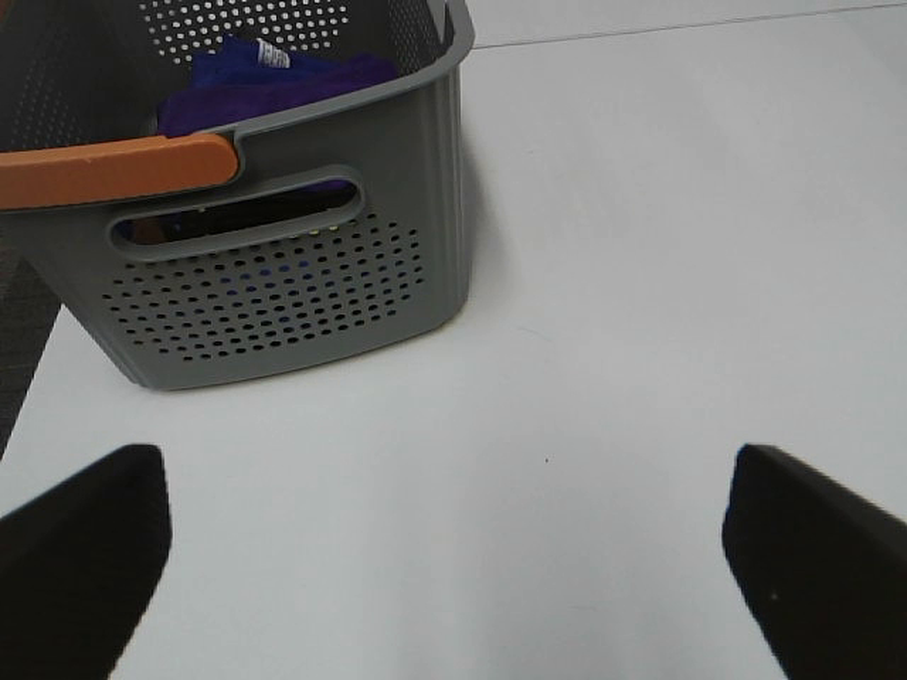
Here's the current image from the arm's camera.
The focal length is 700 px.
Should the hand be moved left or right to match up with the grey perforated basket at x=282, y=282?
Left
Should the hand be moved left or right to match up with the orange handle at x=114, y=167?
Left
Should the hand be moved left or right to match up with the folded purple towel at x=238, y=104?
Left
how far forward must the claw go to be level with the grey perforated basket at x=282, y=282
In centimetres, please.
Around 25.4 centimetres
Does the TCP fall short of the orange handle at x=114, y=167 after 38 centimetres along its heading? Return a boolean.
False
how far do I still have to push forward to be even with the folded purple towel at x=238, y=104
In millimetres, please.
Around 423 millimetres
